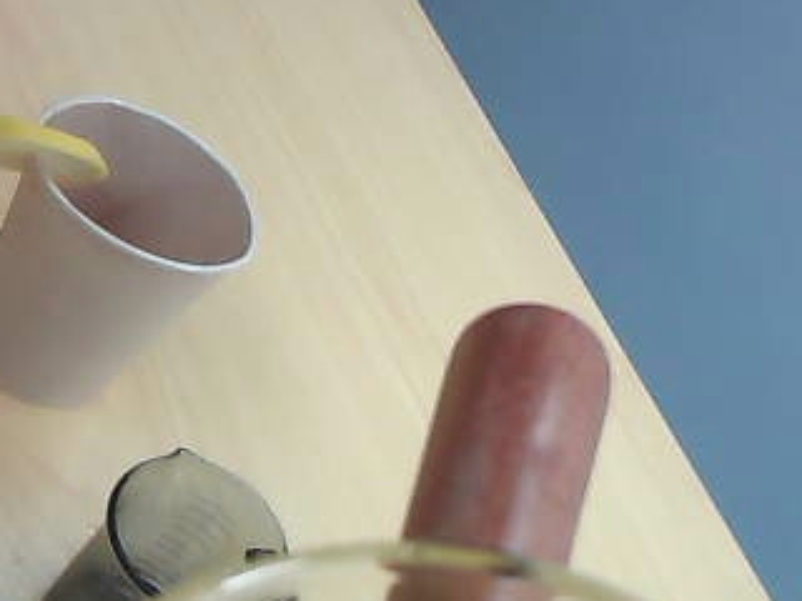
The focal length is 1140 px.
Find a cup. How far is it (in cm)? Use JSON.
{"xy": [101, 261], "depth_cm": 35.6}
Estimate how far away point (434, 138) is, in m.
0.732
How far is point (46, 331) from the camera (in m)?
0.383
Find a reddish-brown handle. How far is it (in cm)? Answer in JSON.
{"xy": [507, 462], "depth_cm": 10.4}
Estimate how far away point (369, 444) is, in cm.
52.1
